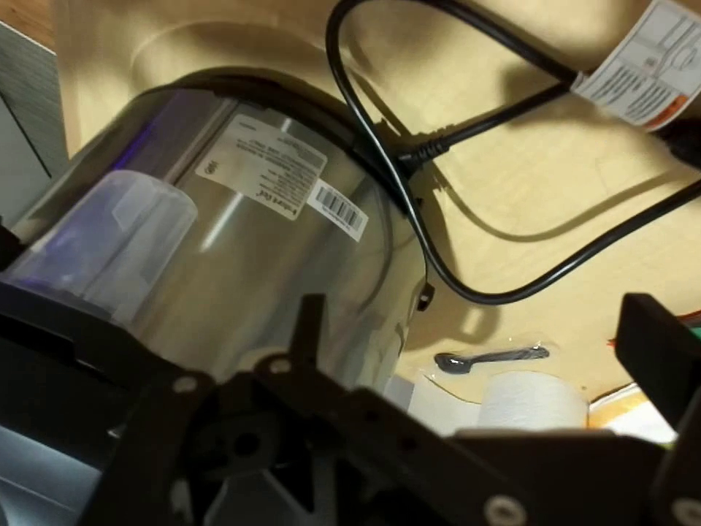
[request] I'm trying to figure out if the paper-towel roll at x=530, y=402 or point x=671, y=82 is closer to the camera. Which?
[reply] point x=671, y=82
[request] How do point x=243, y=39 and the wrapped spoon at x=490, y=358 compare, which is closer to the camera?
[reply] point x=243, y=39
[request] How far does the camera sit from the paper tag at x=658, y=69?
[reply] 23.4 centimeters
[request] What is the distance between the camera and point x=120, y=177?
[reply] 26.8 centimeters
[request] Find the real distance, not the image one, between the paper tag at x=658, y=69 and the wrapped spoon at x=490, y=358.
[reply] 36.6 centimeters
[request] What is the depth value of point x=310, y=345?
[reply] 12.8 centimeters
